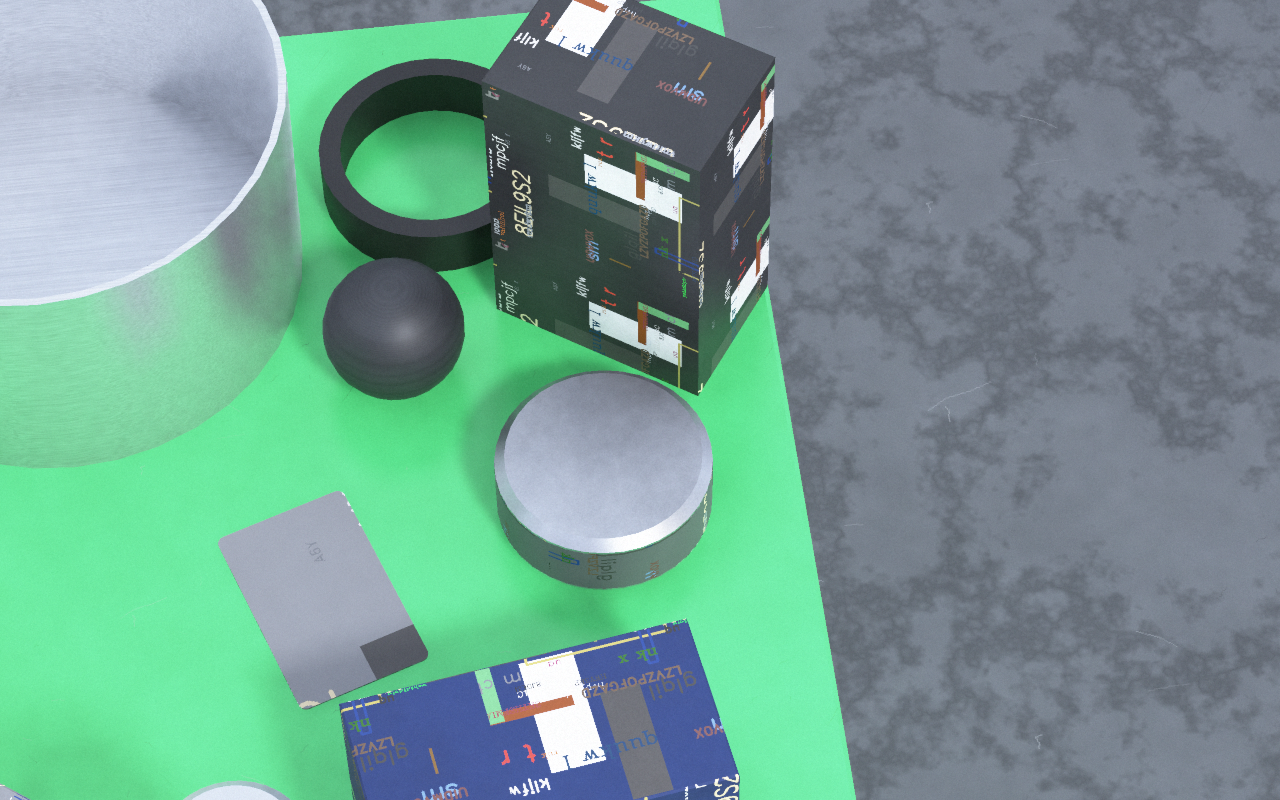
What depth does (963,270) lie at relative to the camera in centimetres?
240.1

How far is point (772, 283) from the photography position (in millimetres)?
2396

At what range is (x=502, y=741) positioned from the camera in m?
1.37

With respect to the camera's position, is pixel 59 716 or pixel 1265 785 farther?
pixel 1265 785

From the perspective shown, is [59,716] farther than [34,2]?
No

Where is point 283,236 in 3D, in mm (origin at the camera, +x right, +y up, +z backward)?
(-141, 65, -1514)

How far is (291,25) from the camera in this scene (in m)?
2.52

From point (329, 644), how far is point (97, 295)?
0.536 feet

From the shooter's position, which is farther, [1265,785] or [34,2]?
[1265,785]

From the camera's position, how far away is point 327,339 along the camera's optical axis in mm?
1512

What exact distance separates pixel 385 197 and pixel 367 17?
0.94 meters

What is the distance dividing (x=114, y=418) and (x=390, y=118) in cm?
20.0

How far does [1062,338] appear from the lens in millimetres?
2371

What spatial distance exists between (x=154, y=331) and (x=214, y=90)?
0.546 feet

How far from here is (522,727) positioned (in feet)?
4.50

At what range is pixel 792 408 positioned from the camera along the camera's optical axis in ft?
7.69

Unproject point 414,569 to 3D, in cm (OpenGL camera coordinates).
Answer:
(-8.8, -6.6, -149.3)
